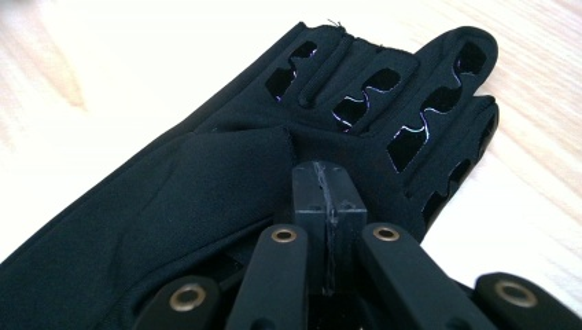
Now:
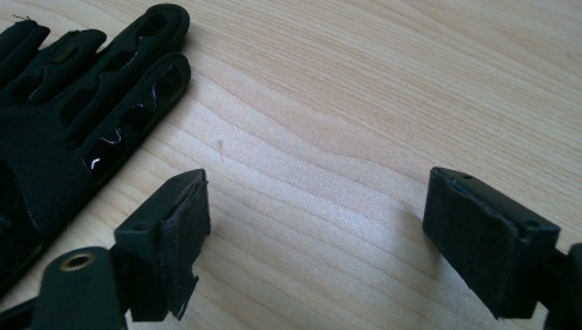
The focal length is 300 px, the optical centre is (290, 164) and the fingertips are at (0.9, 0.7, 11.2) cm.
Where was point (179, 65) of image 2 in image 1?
[495, 114]
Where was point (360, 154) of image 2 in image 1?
out of view
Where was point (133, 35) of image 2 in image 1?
[449, 66]
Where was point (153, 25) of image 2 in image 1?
[469, 57]
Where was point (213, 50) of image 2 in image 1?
[492, 86]
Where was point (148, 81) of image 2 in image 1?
[474, 132]
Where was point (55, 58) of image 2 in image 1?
[374, 80]
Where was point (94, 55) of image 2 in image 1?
[404, 82]
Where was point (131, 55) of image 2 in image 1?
[455, 95]
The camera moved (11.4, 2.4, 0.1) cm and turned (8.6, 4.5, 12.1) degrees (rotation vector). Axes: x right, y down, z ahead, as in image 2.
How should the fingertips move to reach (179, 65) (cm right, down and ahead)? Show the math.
Same point in image 1: (495, 114)
Lens distortion: small
Without the rotation = (495, 114) rotated by (-8.6, -4.5, -12.1) degrees = (449, 124)
Parallax in x = 449 - 179 = 270 px
Pixels from centre = 449 - 290 = 159 px
Depth = (focal length * move right - pixels from centre * move ahead) / parallax = (300 * 11.4 - 159 * 0.1) / 270 = (3420 - 15.9) / 270 = 3404.1 / 270 = 12.6 cm
Right of the camera = (x - centre x) * depth / focal length = (179 - 290) * 12.6 / 300 = -4.7 cm
Down from the camera = (y - centre y) * depth / focal length = (65 - 164) * 12.6 / 300 = -4.2 cm
Offset = (right, down, depth) - fingertips = (-4.7, -4.2, 12.6) - (0.9, 0.7, 11.2) = (-5.6, -4.9, 1.4) cm
Between the fingers? no
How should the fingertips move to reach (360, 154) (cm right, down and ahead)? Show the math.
Same point in image 1: out of view, so can't triangulate
Depth by eye ~ 11.9 cm
Right of the camera = (x - centre x) * depth / focal length = (360 - 290) * 11.9 / 300 = 2.8 cm
Down from the camera = (y - centre y) * depth / focal length = (154 - 164) * 11.9 / 300 = -0.4 cm
Offset = (right, down, depth) - fingertips = (2.8, -0.4, 11.9) - (0.9, 0.7, 11.2) = (1.9, -1.1, 0.7) cm
Between the fingers? maybe
